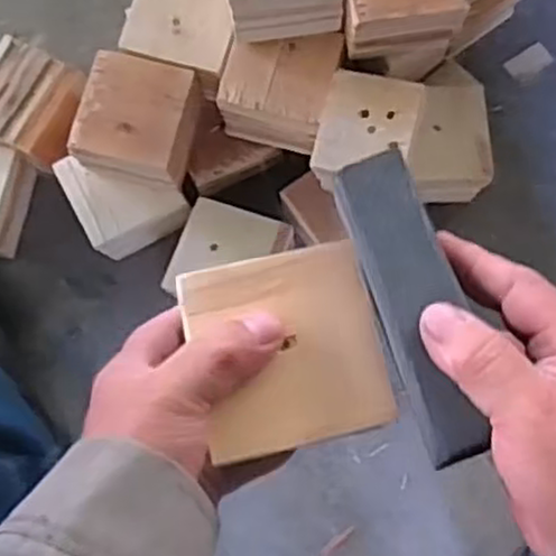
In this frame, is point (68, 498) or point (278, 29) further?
point (278, 29)

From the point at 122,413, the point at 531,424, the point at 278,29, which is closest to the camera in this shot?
the point at 531,424

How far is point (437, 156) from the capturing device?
726 mm

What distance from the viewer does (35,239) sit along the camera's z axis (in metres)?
0.833

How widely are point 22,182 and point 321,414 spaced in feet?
1.778

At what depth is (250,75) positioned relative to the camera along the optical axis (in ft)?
2.216

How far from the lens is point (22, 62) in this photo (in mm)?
762

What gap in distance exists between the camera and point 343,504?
761mm

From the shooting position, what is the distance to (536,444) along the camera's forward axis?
324 mm

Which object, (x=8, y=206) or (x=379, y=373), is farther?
(x=8, y=206)

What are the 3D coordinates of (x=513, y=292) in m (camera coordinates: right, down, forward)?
(0.107, 0.006, 0.361)

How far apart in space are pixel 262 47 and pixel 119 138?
0.143m

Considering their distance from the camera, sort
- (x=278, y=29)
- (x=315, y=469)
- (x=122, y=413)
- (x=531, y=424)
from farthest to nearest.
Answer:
(x=315, y=469), (x=278, y=29), (x=122, y=413), (x=531, y=424)

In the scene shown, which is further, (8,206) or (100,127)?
(8,206)

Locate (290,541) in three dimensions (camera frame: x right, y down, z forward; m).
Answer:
(0.013, 0.240, 0.755)

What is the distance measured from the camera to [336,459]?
0.764 metres

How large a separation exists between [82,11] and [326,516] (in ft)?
1.906

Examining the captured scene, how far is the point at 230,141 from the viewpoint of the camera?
0.751 meters

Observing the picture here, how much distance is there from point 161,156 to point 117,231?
0.111 metres

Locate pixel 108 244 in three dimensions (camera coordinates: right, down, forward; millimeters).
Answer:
(-156, -31, 758)

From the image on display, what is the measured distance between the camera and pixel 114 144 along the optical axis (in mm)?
680

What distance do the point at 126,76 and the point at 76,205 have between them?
0.435 feet

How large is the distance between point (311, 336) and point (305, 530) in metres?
0.422
